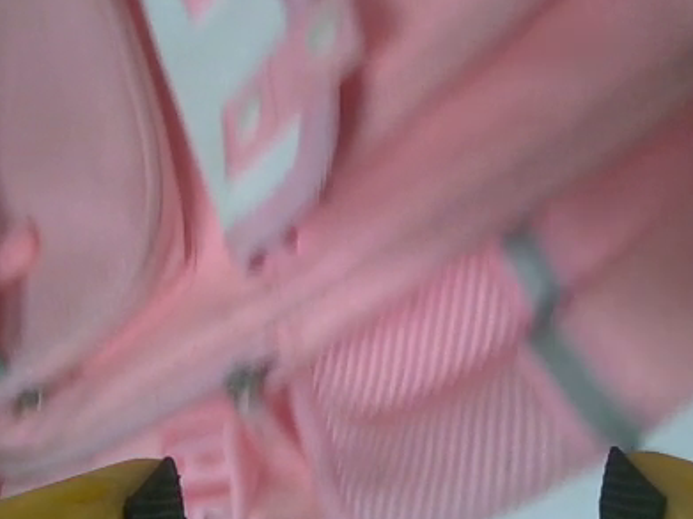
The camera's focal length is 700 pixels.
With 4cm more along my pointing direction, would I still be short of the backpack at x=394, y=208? Yes
